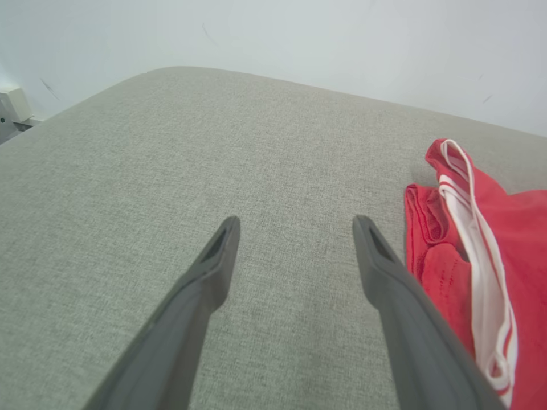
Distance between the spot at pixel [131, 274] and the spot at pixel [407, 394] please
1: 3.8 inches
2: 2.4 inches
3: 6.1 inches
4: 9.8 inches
3: 6.1 inches
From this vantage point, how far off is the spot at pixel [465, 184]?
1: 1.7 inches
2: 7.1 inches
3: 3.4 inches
2: 7.1 inches
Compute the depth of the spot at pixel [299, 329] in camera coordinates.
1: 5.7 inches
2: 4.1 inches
1: 5.7 inches
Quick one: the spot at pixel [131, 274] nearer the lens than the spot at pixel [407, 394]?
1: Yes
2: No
2: No
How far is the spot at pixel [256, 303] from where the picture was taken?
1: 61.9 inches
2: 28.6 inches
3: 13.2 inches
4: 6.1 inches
4: 6.1 inches
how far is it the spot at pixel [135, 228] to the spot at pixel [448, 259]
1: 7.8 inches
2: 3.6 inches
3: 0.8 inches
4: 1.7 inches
1: 7.8 inches
